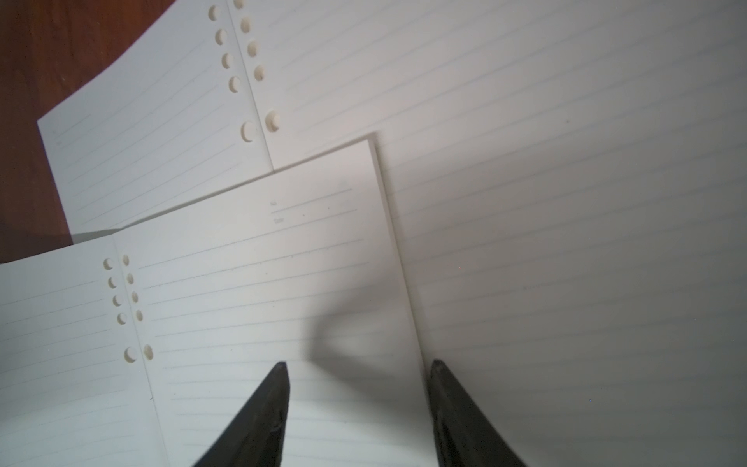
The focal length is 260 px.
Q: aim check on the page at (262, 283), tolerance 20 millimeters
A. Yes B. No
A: B. No
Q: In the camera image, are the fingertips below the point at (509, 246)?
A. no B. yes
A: B. yes
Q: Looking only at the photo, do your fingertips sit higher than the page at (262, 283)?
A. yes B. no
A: B. no
